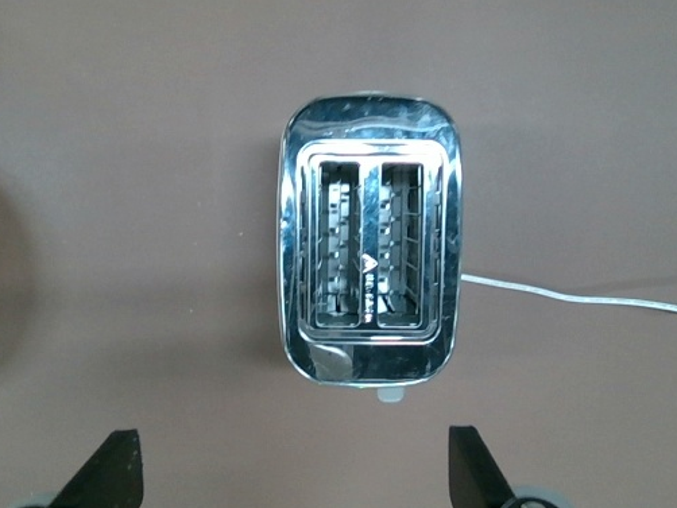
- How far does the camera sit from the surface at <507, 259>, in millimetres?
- 624 mm
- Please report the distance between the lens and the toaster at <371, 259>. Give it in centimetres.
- 43.9 cm
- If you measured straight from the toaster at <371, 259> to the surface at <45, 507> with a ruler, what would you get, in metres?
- 0.343 m
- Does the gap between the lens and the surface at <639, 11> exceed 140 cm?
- No
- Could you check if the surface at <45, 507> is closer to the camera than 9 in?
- Yes
